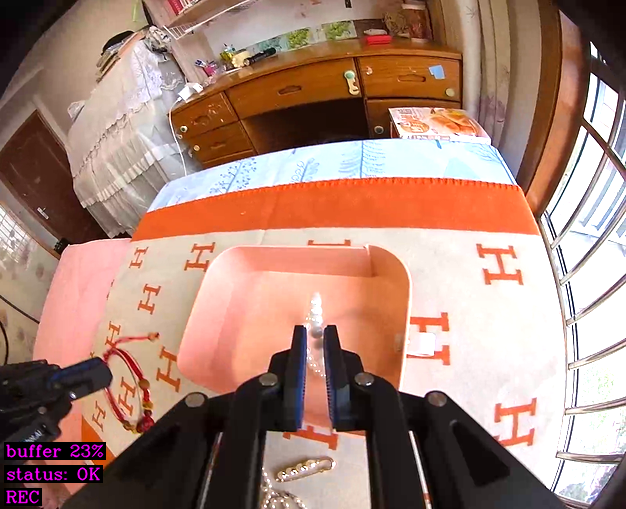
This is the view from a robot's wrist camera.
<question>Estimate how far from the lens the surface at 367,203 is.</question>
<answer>25.7 cm.</answer>
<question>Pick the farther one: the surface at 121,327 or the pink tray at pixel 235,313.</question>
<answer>The surface at 121,327.</answer>
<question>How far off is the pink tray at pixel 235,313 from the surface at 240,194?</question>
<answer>18.8 cm.</answer>
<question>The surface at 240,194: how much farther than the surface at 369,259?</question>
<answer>14.4 cm.</answer>
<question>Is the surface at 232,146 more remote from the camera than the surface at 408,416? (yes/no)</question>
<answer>Yes.</answer>
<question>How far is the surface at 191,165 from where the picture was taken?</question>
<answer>107.6 cm.</answer>
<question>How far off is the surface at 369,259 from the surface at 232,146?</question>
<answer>101.2 cm.</answer>
